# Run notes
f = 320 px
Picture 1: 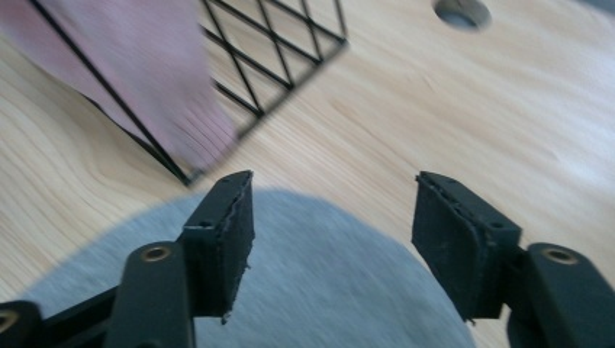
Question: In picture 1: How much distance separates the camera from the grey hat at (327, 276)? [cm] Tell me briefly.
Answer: Roughly 15.8 centimetres from the viewpoint.

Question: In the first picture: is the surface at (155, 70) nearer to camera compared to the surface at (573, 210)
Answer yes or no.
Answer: yes

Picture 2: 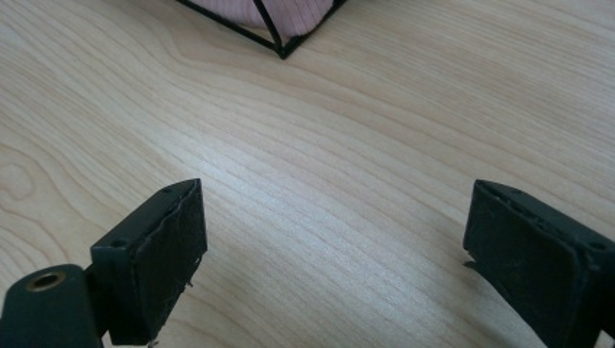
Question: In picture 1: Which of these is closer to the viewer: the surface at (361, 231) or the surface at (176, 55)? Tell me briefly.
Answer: The surface at (176, 55), I think.

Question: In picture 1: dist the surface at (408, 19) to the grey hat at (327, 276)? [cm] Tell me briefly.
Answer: I get 22.1 centimetres.

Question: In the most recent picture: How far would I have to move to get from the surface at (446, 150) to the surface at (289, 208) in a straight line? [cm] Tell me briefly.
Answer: Around 6.6 centimetres.

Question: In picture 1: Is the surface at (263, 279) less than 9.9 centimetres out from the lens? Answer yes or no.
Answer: no

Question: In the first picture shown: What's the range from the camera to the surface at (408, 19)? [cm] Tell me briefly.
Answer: 26.1 centimetres from the camera.

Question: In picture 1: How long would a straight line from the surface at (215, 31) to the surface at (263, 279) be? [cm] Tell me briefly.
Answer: Somewhere around 18.9 centimetres.

